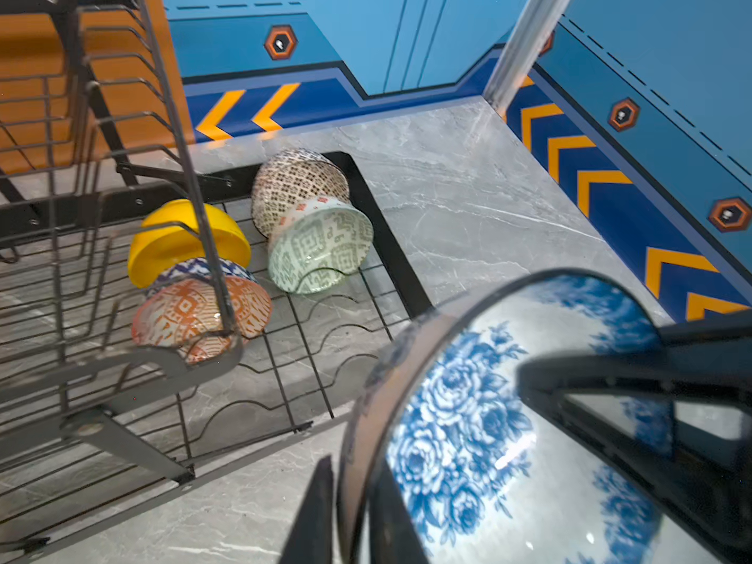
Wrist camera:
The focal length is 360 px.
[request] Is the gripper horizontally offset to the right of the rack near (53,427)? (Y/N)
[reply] Y
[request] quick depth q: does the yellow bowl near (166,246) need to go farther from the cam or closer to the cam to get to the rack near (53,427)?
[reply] Closer
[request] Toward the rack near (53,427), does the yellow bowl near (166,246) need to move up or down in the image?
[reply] Down
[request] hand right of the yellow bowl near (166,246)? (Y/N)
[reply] Y
